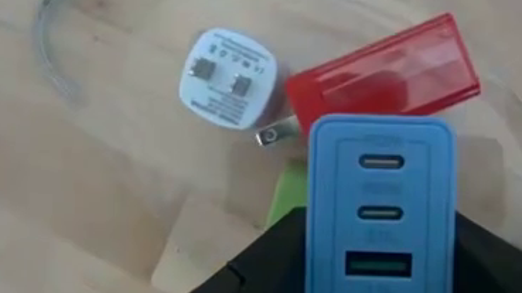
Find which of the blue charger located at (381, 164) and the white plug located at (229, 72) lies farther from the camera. the white plug
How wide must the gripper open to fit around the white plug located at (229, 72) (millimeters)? about 30 mm
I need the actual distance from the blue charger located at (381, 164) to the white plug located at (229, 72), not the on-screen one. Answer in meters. about 0.080 m
